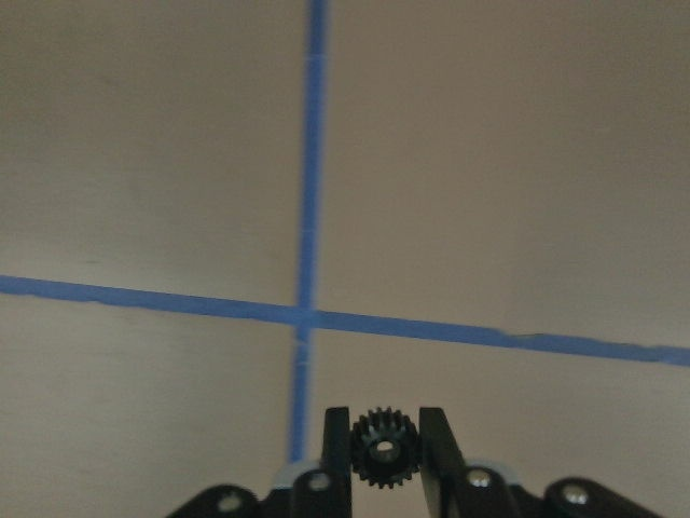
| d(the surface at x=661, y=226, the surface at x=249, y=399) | 23.0 cm |
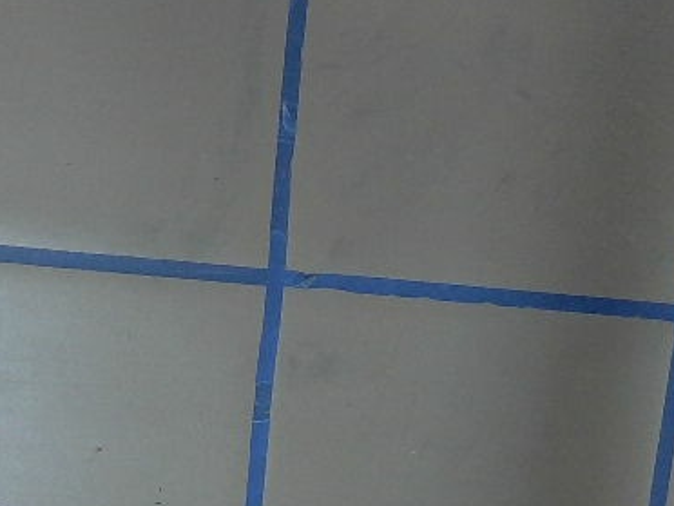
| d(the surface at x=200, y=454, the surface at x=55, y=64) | 23.6 cm |
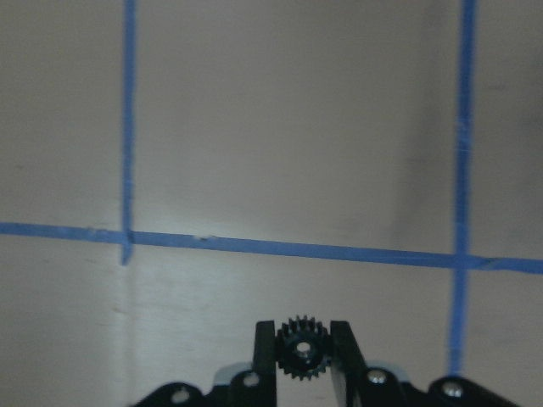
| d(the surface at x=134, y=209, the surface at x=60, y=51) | 13.7 cm |
